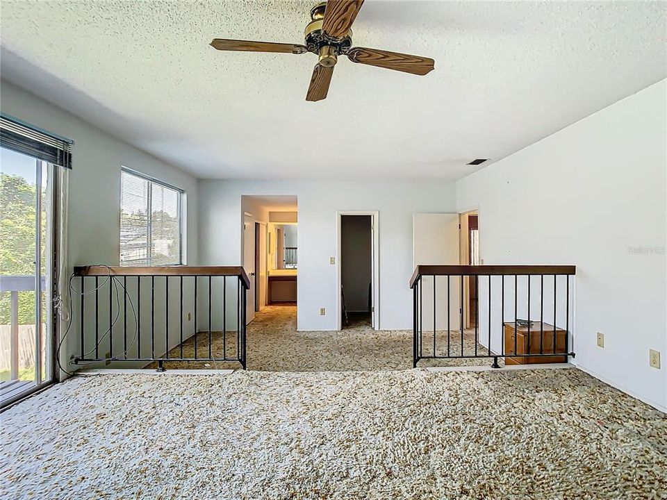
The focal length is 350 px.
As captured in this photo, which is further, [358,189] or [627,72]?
[358,189]

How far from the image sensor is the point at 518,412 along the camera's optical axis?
7.25 feet

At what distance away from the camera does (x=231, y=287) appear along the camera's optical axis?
5.54 metres

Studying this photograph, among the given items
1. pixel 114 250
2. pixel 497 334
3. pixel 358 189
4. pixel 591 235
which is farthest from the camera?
pixel 358 189

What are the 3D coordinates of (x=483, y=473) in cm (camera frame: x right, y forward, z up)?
(72, 171, -108)

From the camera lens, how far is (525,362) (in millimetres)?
3355

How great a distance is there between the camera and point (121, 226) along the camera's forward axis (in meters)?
3.58

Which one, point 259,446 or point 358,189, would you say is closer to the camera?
point 259,446

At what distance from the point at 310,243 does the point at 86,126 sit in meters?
3.26

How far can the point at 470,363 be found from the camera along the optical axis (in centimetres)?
369

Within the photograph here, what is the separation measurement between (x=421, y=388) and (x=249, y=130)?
2.61 metres

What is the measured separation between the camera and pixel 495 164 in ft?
14.5

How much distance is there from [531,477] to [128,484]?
73.9 inches

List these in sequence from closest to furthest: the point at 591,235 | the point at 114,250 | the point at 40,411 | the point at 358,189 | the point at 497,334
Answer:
the point at 40,411
the point at 591,235
the point at 114,250
the point at 497,334
the point at 358,189

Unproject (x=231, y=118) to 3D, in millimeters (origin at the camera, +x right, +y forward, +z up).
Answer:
(-847, 2941, 1095)

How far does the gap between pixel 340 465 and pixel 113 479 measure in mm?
1069

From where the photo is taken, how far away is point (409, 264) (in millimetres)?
5648

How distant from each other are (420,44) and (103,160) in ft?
9.63

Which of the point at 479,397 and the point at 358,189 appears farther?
the point at 358,189

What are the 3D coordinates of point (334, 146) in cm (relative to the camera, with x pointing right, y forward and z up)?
(1, 376, 110)

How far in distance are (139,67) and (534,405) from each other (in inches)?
128

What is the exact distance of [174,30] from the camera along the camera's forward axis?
1.75 meters

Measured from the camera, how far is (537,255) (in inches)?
142
